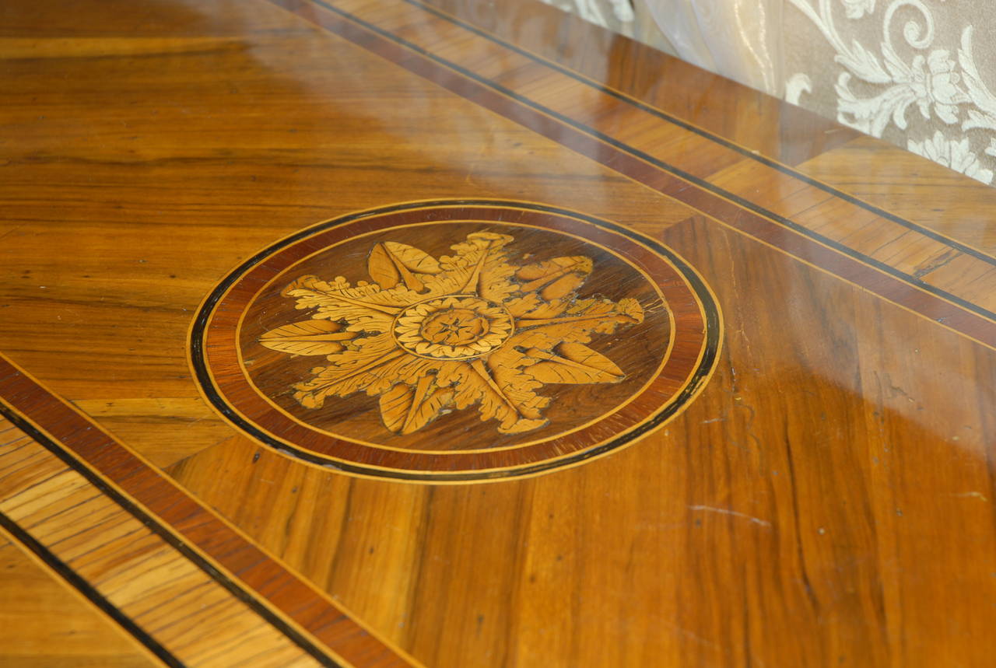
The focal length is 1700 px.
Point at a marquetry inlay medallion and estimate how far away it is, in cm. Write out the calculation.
Position in the image: (454, 340)
Edges: (191, 352), (717, 329)
Apparent size = sqrt((717 - 191)^2 + (352 - 329)^2) = 527 px
Actual size ≈ 19.7 cm
Depth = focal length * actual size / apparent size = 1700 * 19.7 / 527 = 63.5 cm
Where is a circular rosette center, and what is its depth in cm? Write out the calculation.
Position in the image: (452, 327)
Edges: (394, 330), (514, 323)
Apparent size = sqrt((514 - 394)^2 + (330 - 323)^2) = 120 px
Actual size ≈ 4.6 cm
Depth = focal length * actual size / apparent size = 1700 * 4.6 / 120 = 65.2 cm
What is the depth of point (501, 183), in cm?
72.9
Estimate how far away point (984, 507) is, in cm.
55.4
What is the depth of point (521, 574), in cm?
54.4
